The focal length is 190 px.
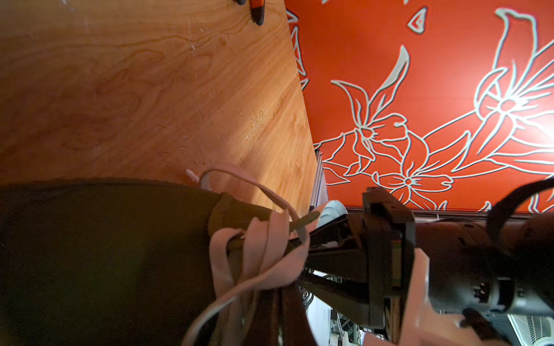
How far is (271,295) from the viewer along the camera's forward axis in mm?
74

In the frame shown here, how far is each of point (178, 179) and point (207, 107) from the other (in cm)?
6.8

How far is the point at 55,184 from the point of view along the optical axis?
0.284 feet

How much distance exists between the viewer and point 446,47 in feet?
1.373

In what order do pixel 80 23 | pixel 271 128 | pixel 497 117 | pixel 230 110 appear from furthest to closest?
pixel 497 117, pixel 271 128, pixel 230 110, pixel 80 23

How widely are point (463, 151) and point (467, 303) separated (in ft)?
1.783

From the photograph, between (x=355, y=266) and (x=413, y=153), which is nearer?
(x=355, y=266)

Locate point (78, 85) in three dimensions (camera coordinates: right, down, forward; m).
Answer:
(-0.099, -0.038, 0.095)

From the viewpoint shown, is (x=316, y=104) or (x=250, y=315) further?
(x=316, y=104)

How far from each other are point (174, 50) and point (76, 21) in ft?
0.185

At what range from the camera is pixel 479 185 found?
23.03 inches

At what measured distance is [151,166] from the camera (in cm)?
12.7

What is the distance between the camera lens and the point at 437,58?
434 mm

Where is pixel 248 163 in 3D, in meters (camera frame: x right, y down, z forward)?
(-0.039, -0.005, 0.237)

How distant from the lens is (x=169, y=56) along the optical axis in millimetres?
141

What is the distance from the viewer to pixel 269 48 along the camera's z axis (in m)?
0.309

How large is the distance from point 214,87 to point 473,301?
0.276 metres

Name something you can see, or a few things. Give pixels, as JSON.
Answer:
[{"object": "laces", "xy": [261, 239]}]
